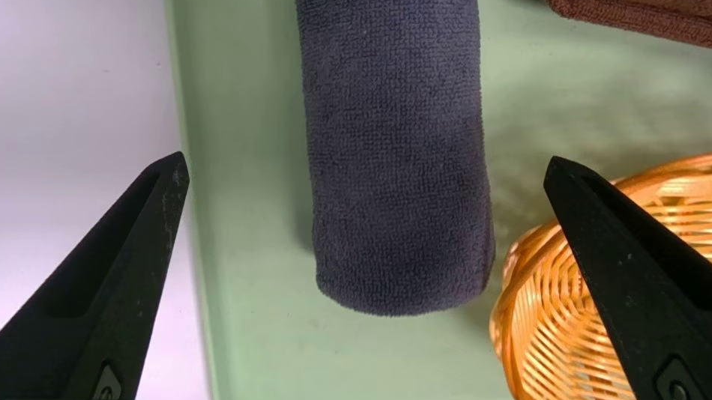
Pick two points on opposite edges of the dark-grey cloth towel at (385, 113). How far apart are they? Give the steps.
Actual size ≈ 5.4 cm
Opposite edges: (306, 119), (481, 107)
Apparent size = sqrt((481 - 306)^2 + (119 - 107)^2) = 175 px
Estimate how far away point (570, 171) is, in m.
0.112
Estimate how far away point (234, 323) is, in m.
0.203
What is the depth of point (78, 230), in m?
0.201
